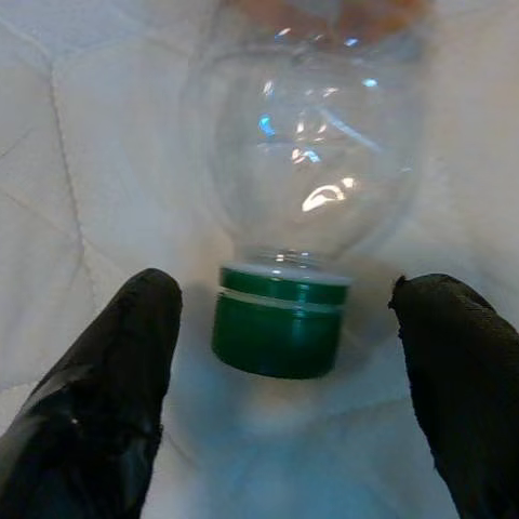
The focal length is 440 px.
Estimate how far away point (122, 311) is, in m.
0.077
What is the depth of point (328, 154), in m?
0.106
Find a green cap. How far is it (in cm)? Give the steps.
Pixel: (279, 320)
Opposite edges: (216, 312), (339, 331)
Span in pixels = sqrt((339 - 216)^2 + (331 - 312)^2) = 124 px
Real span: about 2.8 cm
Distance from the camera = focal length * real span / span in pixels = 440 * 2.8 / 124 = 9.9 cm
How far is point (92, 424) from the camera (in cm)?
6.2
